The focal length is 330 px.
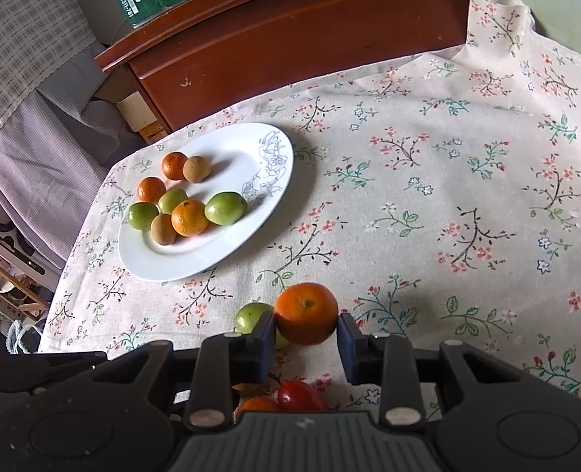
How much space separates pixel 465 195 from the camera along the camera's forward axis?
0.22 metres

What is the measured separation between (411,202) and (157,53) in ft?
1.14

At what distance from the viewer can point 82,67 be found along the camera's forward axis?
20.11 inches

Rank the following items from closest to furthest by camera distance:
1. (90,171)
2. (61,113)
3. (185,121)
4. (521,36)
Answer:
(521,36)
(185,121)
(61,113)
(90,171)

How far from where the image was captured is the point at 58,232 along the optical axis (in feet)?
1.97

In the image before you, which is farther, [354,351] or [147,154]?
[147,154]

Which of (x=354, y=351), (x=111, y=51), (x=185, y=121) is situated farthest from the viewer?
(x=185, y=121)

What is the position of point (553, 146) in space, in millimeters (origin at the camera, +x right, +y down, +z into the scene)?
(227, -80, 216)

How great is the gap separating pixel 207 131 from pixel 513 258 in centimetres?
37.8

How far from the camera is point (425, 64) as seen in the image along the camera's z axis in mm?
328

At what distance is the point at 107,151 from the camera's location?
0.58m

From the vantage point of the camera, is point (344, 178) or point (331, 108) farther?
point (331, 108)

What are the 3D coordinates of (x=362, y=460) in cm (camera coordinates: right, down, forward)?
(1.2, 3.7, 4.5)

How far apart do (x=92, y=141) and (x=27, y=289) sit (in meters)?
0.54

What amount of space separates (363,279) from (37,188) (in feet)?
2.20

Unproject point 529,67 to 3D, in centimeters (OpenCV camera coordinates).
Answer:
(23.5, -17.0, 23.6)

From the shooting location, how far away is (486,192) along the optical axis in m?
0.22

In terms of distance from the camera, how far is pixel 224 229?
284 millimetres

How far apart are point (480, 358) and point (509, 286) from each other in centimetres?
12.6

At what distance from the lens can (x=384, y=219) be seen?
23.9cm

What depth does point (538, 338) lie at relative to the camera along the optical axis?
0.14 metres

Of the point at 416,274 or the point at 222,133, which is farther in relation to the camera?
the point at 222,133

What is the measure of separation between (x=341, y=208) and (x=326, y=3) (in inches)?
9.41
